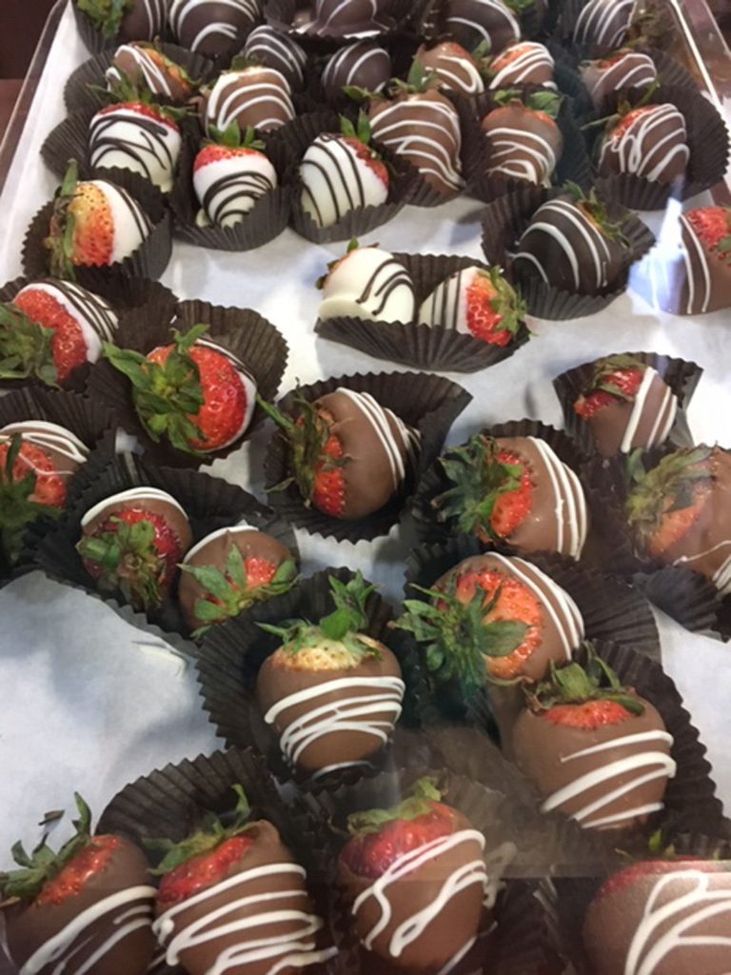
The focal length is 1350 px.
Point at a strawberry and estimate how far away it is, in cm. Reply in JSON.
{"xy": [189, 391], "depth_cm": 43.4}
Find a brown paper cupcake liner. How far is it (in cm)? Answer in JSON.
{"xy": [202, 517], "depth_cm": 44.3}
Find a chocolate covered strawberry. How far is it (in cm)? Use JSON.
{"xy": [330, 686], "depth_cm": 36.8}
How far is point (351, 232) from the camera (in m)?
0.544
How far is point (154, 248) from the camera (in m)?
0.513
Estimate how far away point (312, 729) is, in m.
0.370
